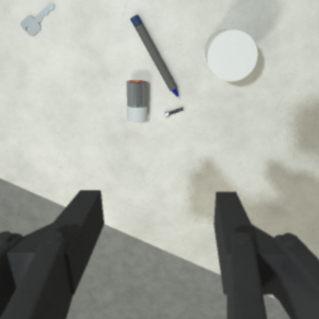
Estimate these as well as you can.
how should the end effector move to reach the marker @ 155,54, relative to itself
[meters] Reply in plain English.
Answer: About 0.026 m to the left, 0.040 m up and 0.251 m forward.
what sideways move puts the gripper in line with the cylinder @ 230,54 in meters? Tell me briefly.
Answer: 0.056 m to the right or so.
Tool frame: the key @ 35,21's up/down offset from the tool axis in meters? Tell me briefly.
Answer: Should be 0.079 m up.
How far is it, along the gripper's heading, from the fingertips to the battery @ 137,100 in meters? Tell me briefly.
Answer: Roughly 0.237 m.
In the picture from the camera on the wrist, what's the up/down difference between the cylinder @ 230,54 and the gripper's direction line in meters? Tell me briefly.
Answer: That's 0.047 m up, gripper frame.
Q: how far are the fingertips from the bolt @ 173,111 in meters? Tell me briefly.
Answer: The gap is 0.257 m.
